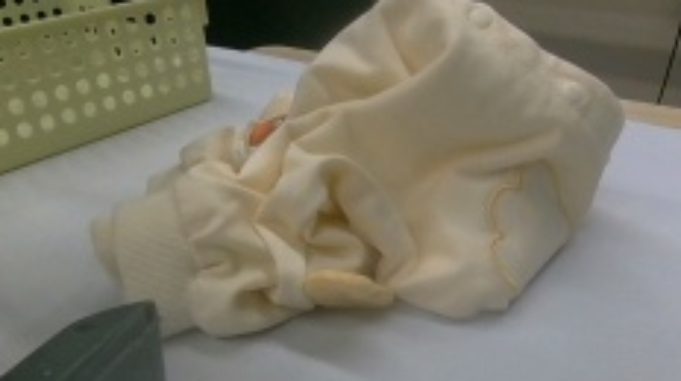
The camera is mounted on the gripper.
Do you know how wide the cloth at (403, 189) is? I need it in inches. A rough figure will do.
about 5 in
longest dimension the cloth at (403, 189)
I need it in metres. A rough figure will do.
about 0.18 m
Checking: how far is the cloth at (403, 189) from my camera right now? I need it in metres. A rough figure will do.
about 0.26 m
